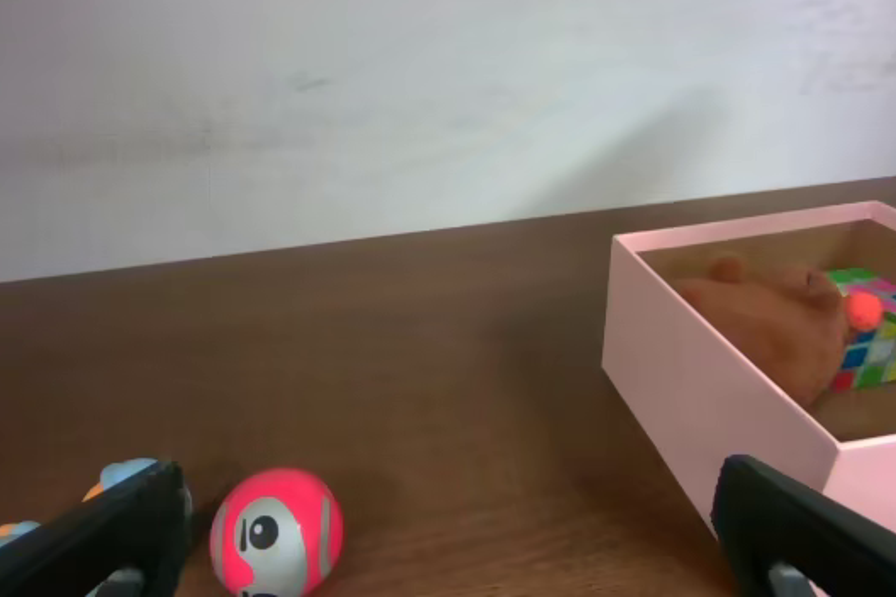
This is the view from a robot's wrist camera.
**Is the multicoloured puzzle cube less than 200 mm from where the fingers end? (yes/no)**
No

**Would a 110 mm advance of the TCP along its approach vector fall short of the brown plush toy? (yes/no)**
Yes

**How far left/right must the TCP travel to sit in line with the brown plush toy? [millimetres] A rough figure will do.**
172 to the right

